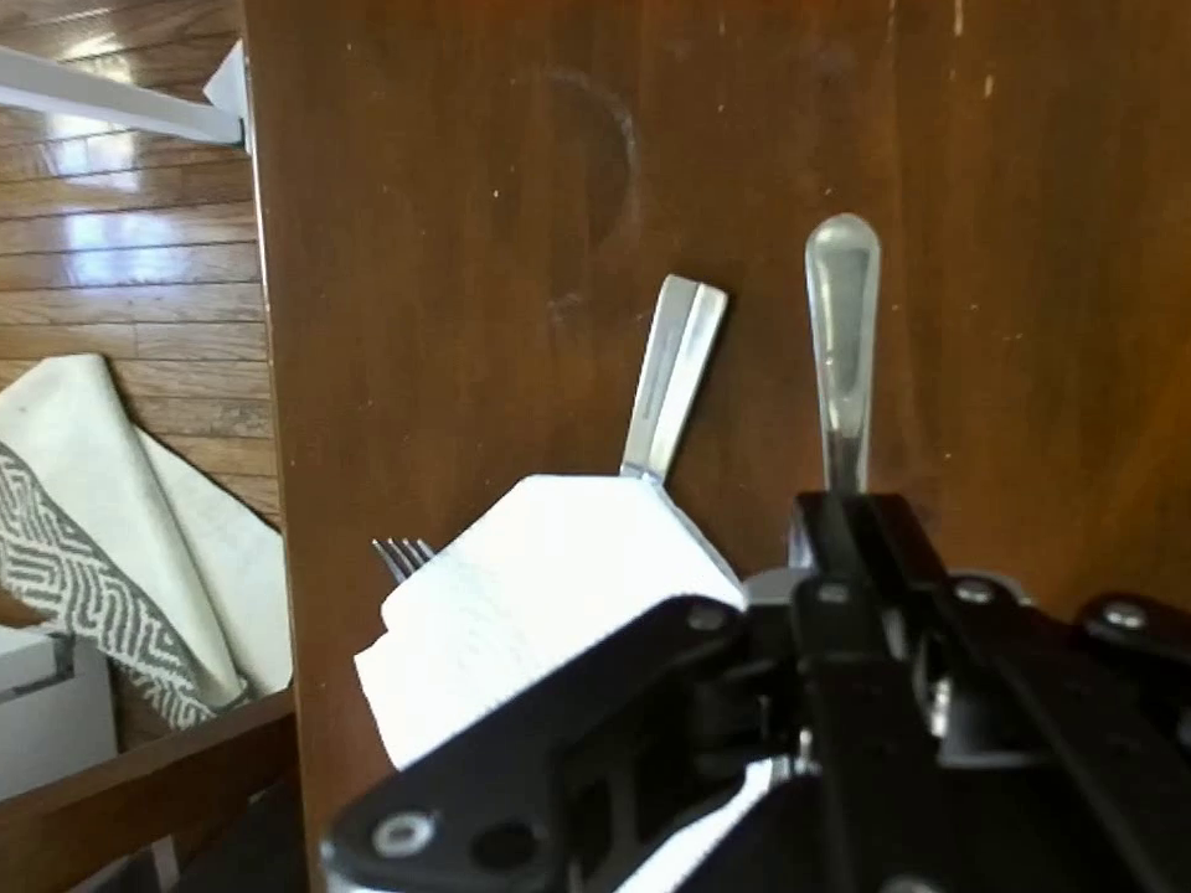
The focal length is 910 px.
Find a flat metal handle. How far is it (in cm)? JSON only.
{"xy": [670, 380], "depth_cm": 25.1}
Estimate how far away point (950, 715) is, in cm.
12.0
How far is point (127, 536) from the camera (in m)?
1.410
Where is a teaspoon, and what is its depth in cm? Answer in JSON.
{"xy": [843, 330], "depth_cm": 16.8}
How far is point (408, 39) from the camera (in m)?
0.271
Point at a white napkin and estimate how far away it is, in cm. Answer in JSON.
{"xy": [560, 569], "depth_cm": 26.3}
